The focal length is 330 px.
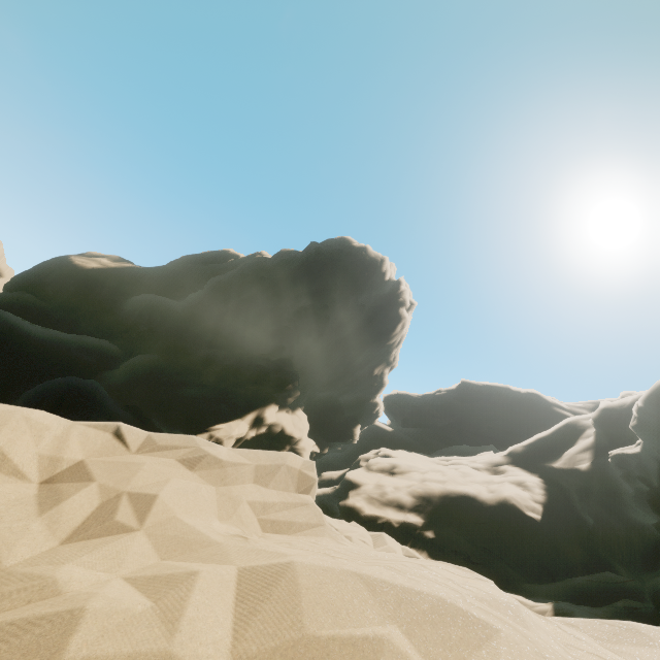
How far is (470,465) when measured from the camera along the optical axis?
2945cm

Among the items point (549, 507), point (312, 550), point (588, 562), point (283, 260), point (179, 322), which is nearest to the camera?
point (312, 550)

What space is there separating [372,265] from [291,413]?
16.9 meters

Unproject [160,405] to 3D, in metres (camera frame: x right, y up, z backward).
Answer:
(-10.14, -4.53, -19.73)

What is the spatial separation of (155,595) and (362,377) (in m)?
36.0

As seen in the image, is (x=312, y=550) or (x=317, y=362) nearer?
(x=312, y=550)

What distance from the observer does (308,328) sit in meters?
28.2

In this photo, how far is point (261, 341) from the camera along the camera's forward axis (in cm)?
2680

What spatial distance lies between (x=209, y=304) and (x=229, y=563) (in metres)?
29.5

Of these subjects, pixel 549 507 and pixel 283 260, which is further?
pixel 283 260

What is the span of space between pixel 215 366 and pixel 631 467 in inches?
978

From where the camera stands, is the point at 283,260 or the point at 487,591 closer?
the point at 487,591

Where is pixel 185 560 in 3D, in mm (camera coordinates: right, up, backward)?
(-880, -1400, -2004)

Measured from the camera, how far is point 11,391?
58.9 feet

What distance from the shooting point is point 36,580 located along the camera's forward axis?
64.4 inches

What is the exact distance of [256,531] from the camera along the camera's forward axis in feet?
9.88

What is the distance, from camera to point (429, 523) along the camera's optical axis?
830 inches

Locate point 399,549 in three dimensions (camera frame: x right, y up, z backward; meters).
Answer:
(3.69, -11.62, -17.50)

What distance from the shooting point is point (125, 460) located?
9.84 ft

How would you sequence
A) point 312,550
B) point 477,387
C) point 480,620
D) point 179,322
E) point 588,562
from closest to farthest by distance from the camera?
point 480,620 → point 312,550 → point 588,562 → point 179,322 → point 477,387

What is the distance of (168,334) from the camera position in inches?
1040

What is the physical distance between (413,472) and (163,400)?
19.4 metres

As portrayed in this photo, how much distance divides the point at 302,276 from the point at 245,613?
2799 cm
